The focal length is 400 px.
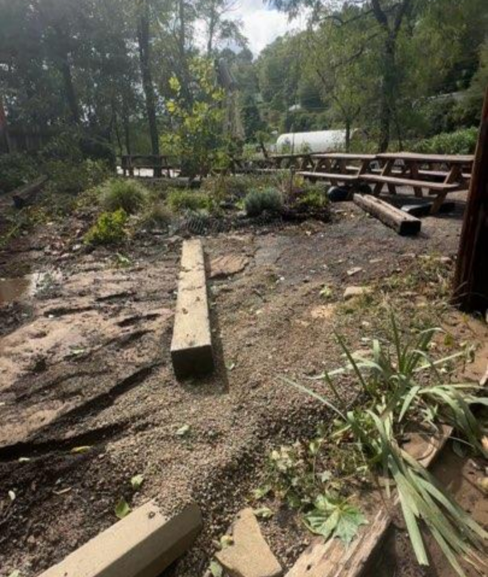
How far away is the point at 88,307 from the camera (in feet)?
11.7

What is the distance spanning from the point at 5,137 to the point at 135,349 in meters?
19.5

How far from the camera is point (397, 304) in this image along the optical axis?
282 centimetres

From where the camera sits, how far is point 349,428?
173cm

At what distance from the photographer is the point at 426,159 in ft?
19.6

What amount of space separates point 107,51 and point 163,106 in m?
7.38

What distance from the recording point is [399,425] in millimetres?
1746

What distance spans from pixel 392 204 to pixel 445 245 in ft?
8.15

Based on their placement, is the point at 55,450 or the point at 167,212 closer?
the point at 55,450

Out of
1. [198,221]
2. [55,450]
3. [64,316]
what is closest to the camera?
[55,450]

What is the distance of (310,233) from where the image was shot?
213 inches

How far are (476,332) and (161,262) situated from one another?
3.44 metres

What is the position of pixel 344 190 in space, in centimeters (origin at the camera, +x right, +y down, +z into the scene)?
(184, -179, 736)

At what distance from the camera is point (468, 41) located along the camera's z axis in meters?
24.5

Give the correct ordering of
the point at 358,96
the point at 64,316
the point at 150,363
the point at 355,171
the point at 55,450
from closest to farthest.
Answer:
the point at 55,450, the point at 150,363, the point at 64,316, the point at 355,171, the point at 358,96

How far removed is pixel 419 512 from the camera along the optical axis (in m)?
1.32

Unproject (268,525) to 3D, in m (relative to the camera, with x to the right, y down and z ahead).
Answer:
(0.08, 0.83, 1.41)

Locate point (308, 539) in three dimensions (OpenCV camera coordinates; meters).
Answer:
(0.22, 0.84, 1.34)

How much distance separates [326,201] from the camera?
6801 millimetres

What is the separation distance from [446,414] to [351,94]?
17261mm

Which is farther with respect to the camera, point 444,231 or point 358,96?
point 358,96

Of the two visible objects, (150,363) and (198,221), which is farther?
(198,221)

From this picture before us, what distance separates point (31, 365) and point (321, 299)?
212 cm
